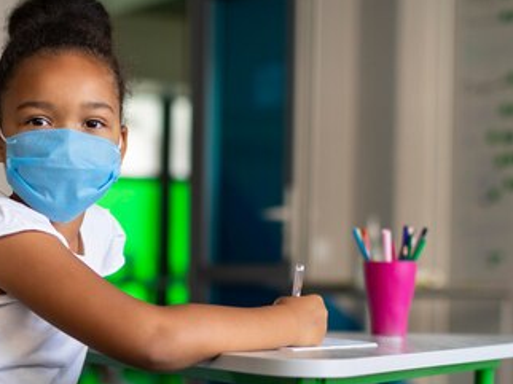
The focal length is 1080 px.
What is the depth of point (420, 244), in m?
1.940
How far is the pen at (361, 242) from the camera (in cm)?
193.8
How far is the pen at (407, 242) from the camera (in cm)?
195.8
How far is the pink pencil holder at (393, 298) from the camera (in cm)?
185.4
